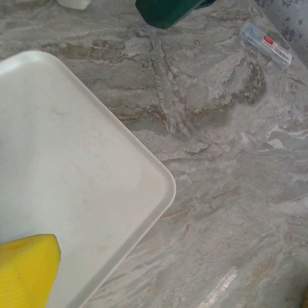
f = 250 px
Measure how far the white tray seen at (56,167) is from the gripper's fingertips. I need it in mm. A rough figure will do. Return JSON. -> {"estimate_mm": 251}
